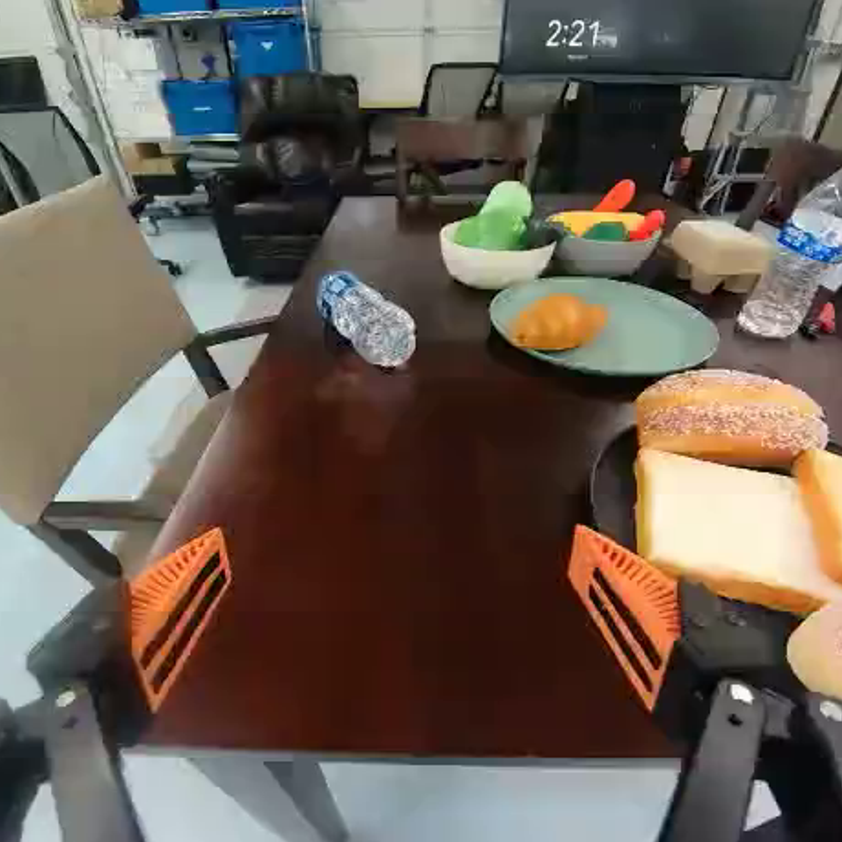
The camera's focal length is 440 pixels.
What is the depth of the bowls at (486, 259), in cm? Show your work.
Actual span ≈ 13.8 cm
Edges: (442, 249), (540, 271)
Span in the image = √((540 - 442)² + (271 - 249)²) = 100 px
Distance = focal length × actual span / span in the image = 440 × 13.8 / 100 = 60.7 cm
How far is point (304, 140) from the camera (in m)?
2.469
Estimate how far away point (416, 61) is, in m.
3.110
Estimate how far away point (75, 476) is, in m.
1.357
